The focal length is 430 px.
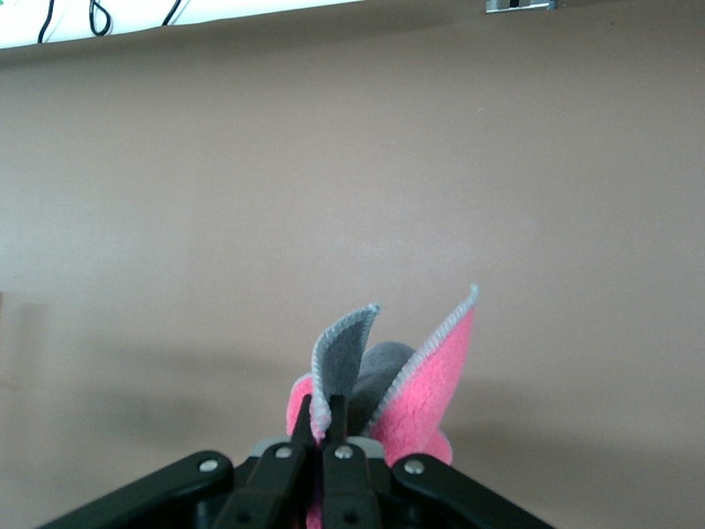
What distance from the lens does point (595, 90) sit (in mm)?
477

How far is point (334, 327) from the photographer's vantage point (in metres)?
0.168

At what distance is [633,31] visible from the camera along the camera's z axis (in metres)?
0.475

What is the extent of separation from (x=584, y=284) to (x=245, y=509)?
0.458 metres

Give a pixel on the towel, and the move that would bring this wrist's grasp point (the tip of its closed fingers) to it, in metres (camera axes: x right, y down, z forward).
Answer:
(424, 386), offset (0.037, -0.014, -0.001)

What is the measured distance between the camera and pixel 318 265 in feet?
1.764

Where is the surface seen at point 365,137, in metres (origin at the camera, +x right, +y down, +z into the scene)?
(0.013, -0.164, 0.543)

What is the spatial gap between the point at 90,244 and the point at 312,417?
2.077 ft

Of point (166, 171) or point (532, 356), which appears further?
point (166, 171)

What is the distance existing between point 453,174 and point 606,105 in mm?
183

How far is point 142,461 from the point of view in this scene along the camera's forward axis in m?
0.567

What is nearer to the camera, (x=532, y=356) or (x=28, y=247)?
(x=532, y=356)

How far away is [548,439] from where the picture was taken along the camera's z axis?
447 mm

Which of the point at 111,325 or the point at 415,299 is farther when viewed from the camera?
the point at 111,325

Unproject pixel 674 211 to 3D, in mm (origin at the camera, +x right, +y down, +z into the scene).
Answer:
(336, -58, 444)

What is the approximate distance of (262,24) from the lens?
0.607 metres

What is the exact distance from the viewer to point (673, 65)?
46.1 cm

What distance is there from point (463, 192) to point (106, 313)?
20.61 inches
